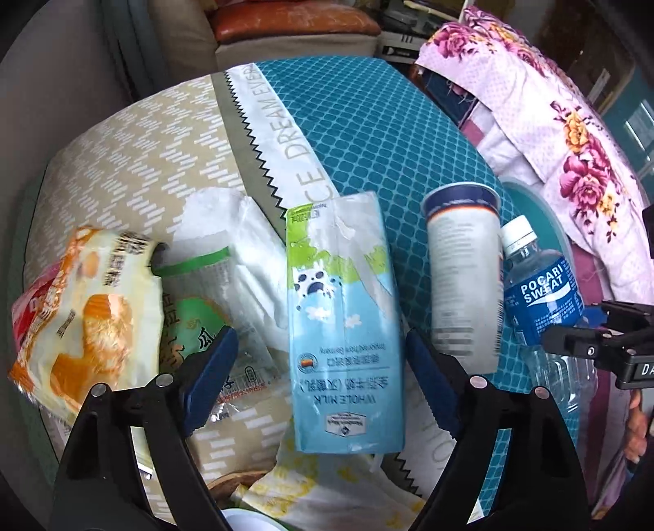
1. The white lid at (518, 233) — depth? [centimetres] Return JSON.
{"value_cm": 14}
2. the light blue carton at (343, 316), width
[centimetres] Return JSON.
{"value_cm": 4}
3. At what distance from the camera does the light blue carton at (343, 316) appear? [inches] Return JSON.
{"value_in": 4}
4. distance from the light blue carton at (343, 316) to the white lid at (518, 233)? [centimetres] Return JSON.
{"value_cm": 14}
